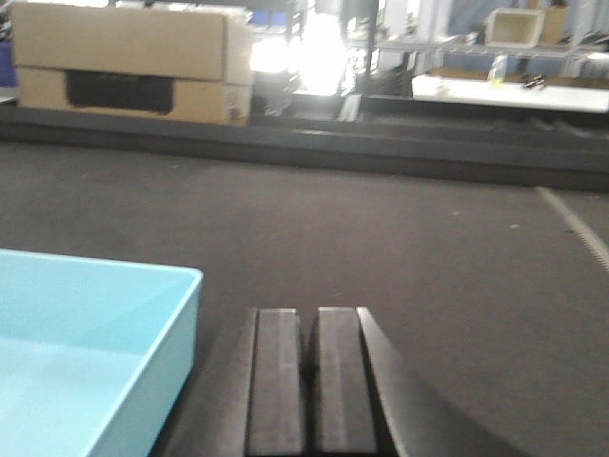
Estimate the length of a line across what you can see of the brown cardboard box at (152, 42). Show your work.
Actual size ≈ 49.1 cm
Edges: (13, 31), (250, 51)
Size in the image = sqrt((250 - 13)^2 + (51 - 31)^2) = 238 px
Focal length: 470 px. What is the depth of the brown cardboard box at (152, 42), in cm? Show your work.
Distance from the camera = focal length * actual size / size in the image = 470 * 49.1 / 238 = 97.0 cm
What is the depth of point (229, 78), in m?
1.001
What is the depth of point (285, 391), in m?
0.083
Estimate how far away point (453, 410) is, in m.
0.079
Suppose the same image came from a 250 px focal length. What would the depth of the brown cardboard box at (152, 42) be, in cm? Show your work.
Distance from the camera = focal length * actual size / size in the image = 250 * 49.1 / 238 = 51.6 cm
